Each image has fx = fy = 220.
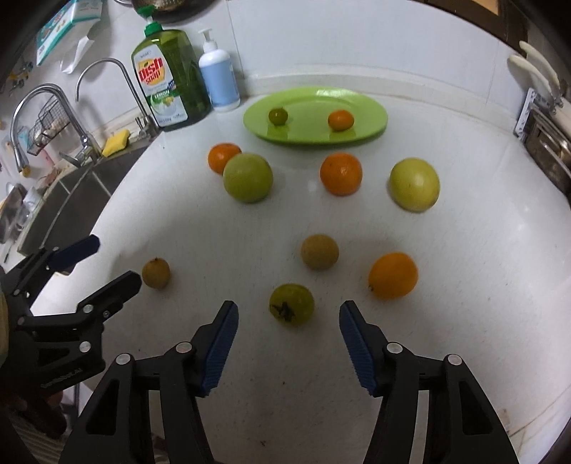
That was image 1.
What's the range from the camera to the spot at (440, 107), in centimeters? 32.8 centimeters
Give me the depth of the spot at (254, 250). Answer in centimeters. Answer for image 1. 18.7 centimeters
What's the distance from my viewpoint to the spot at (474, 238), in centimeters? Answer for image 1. 16.4 centimeters
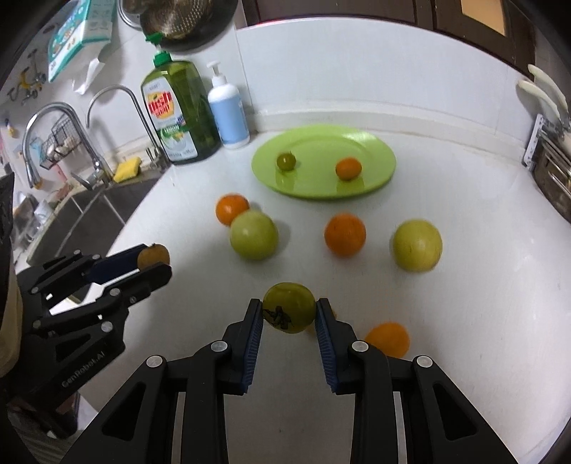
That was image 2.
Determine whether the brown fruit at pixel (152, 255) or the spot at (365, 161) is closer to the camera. the brown fruit at pixel (152, 255)
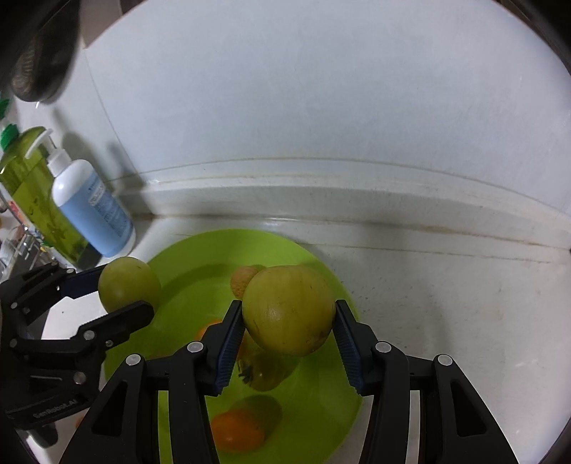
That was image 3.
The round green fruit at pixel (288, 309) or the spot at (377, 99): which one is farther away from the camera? the spot at (377, 99)
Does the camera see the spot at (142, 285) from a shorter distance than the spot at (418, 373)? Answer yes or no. no
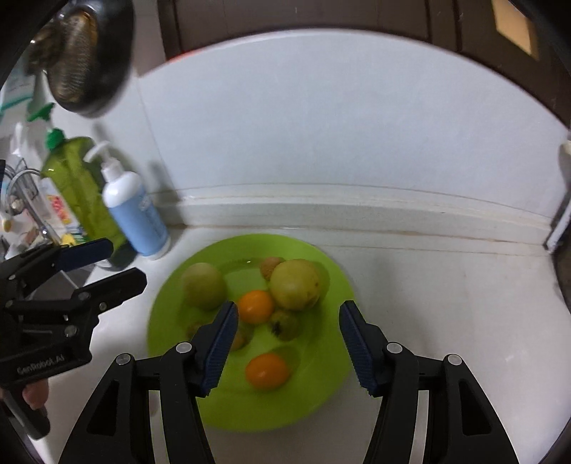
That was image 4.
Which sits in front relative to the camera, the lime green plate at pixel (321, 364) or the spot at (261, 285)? the lime green plate at pixel (321, 364)
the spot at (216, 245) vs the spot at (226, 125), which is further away the spot at (216, 245)
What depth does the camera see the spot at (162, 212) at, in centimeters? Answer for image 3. 24.9 centimeters
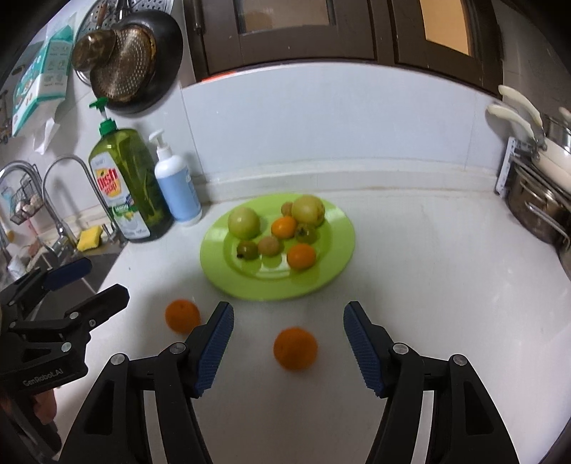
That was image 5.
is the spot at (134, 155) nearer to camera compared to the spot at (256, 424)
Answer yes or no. no
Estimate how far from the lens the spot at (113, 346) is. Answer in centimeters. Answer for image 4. 19.3 centimeters
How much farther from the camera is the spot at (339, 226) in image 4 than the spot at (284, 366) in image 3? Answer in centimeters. 15.8 centimeters
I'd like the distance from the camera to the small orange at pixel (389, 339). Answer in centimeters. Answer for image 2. 13.3 centimeters
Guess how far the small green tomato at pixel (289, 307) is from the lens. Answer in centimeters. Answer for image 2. 10.5 centimeters
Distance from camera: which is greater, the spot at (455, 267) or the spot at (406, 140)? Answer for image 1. the spot at (406, 140)
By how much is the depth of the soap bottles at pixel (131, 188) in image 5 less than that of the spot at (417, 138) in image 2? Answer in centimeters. 7.0 centimeters
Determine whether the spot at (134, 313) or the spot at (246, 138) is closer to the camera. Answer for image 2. the spot at (134, 313)
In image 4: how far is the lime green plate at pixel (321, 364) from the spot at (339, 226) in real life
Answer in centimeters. 18.1 centimeters
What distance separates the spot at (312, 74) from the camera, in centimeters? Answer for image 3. 11.9 centimeters
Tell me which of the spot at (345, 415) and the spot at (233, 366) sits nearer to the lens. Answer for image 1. the spot at (345, 415)
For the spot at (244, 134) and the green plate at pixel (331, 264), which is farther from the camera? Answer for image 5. the spot at (244, 134)
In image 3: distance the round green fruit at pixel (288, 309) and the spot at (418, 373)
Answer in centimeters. 6.3 centimeters
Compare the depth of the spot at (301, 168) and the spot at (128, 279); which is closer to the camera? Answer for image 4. the spot at (128, 279)
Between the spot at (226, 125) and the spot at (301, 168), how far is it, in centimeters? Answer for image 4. 10.4 centimeters
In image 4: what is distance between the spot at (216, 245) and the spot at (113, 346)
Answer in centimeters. 20.1 centimeters
